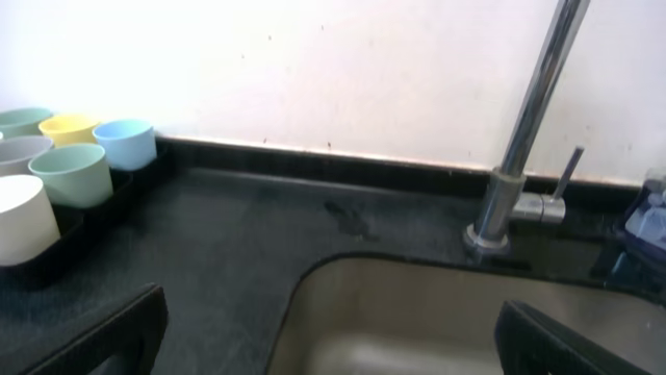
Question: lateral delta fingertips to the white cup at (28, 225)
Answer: About 31.1 cm to the left.

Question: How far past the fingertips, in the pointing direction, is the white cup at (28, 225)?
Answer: The white cup at (28, 225): 17.0 cm.

